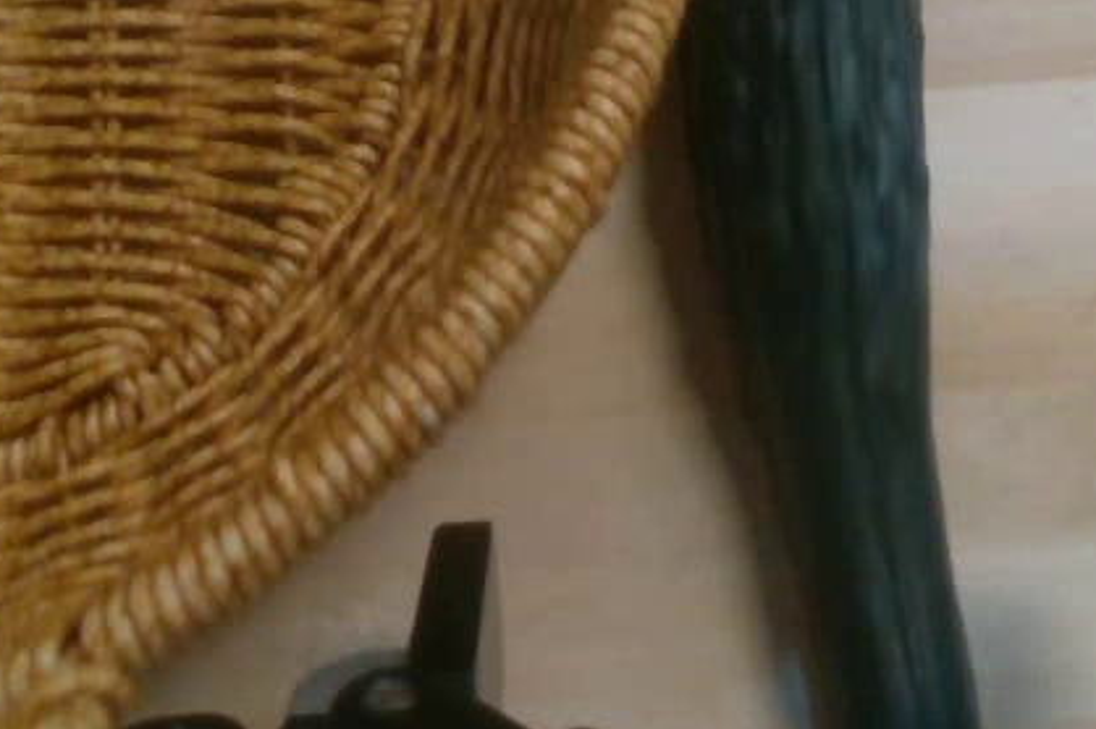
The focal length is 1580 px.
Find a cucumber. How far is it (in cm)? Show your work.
Position in the image: (837, 266)
Opposite edges: (706, 244), (926, 226)
Apparent span = √((926 - 706)² + (244 - 226)²) = 221 px
Real span ≈ 3.1 cm
Distance = focal length × real span / apparent span = 1580 × 3.1 / 221 = 22.2 cm
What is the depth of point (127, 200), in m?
0.244
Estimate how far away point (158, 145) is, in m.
0.247
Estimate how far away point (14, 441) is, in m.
0.236
